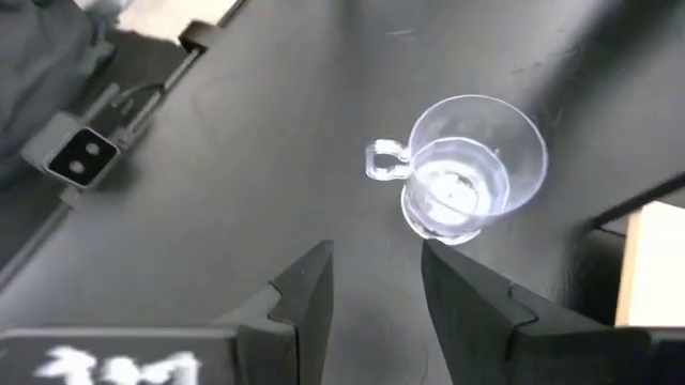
Compute the lateral displacement of the handle from the center of the fingertips. I need it in centimeters. Reply in plain English.
Answer:
The arm's lateral step to align the jaws with the handle is 1.1 cm right.
on the wrist cam picture how far up or down is the handle from where the fingers aim
I need it in centimeters. Reply in plain English.
Answer:
To line the gripper up with the handle in its own frame, it must move 1.1 cm up.
i need the depth for the handle
I need it in centimeters. Reply in plain English.
Answer:
From the viewpoint of this photo, the handle is 19.5 cm away.
